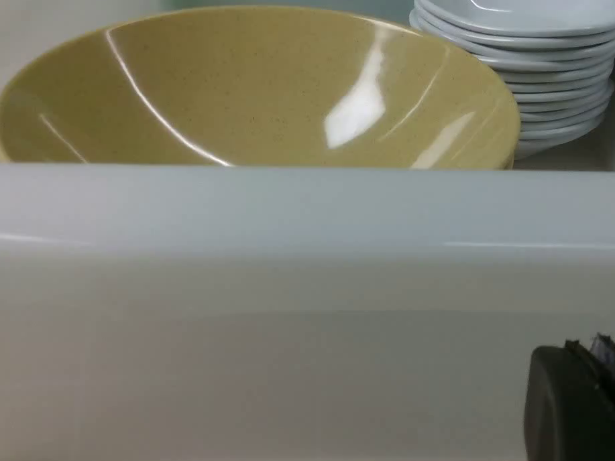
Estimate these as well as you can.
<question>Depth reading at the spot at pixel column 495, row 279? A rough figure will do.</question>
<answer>13 centimeters</answer>
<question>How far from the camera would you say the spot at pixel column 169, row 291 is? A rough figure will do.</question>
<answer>13 centimeters</answer>
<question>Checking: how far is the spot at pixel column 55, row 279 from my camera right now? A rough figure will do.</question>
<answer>13 centimeters</answer>
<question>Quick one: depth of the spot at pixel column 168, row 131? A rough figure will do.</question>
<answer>34 centimeters</answer>
